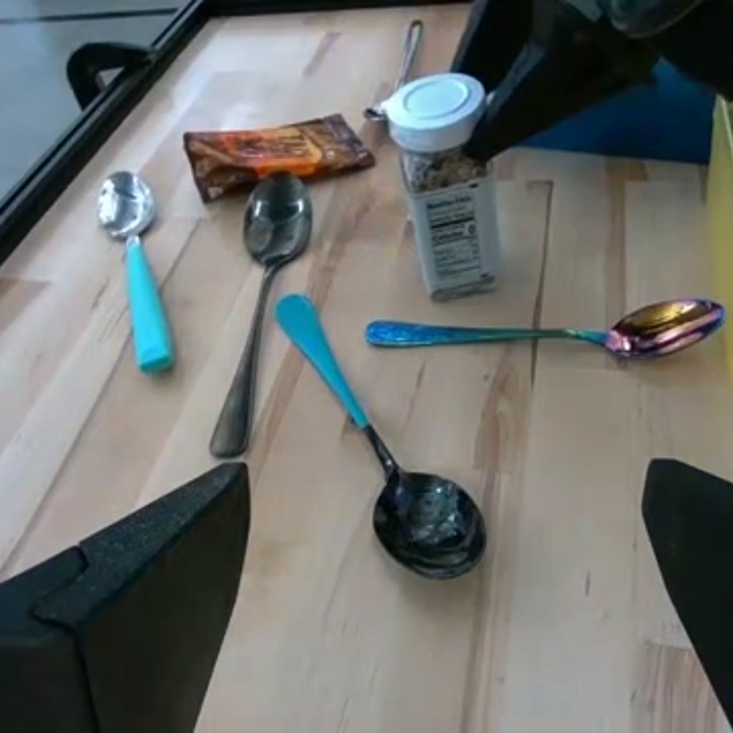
Input: Would a rightward swipe starting at the jar, as seen by the camera, head toward the crinkled brown snack wrapper?
Output: no
Input: If the aim is to nudge the crinkled brown snack wrapper so it ends up further from the jar, should the gripper contact the crinkled brown snack wrapper on its left or right side from the camera's perspective?
Output: right
Input: If the turquoise handle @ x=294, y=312 were slid right in the camera's view with the gripper held still, would the two get closer?
Output: yes
Input: Considering only the crinkled brown snack wrapper and the jar, is the crinkled brown snack wrapper in the background or the foreground?
Output: the background
Input: If the jar and the crinkled brown snack wrapper were towed in a line straight toward the camera, would the jar be in front?
Output: yes
Input: If you push the turquoise handle sideways from its right side, as seen from the camera, does it move away from the gripper or toward the gripper?
Output: away from the gripper
